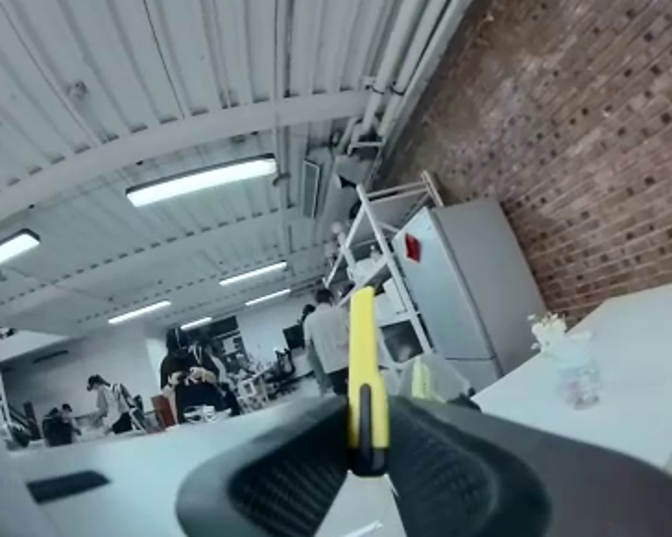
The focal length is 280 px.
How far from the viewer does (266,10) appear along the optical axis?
4.355 feet

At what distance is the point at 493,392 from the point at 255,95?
7.943 ft

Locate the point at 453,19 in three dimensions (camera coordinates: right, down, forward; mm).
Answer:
(692, -1569, 1289)

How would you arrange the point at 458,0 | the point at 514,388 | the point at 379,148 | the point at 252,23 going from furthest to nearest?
1. the point at 379,148
2. the point at 252,23
3. the point at 458,0
4. the point at 514,388

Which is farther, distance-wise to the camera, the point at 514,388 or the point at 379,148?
the point at 379,148

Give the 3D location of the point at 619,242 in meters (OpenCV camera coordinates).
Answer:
(1.307, -0.109, 0.918)

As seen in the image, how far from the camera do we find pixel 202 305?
4.712 meters

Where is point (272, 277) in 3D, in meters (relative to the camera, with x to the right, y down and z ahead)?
(-1.101, 0.163, 4.831)

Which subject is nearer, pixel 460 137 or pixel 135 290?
pixel 460 137

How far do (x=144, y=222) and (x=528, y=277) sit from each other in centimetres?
374.6

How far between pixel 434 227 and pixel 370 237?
1.424 meters

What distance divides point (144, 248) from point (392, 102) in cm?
353.6

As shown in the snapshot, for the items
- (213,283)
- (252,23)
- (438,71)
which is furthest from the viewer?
(213,283)

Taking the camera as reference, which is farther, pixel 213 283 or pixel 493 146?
pixel 213 283

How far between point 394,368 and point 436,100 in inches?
93.02

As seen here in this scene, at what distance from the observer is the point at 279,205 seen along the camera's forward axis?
3566 millimetres

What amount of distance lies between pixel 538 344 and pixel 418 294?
954 mm

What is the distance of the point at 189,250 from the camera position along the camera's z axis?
368.9 centimetres

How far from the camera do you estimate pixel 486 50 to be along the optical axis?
124.4 cm

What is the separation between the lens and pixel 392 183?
2.872 meters

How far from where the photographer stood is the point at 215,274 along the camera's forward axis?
461.6 centimetres

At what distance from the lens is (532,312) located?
4.415 ft

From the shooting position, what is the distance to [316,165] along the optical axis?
264.1 cm
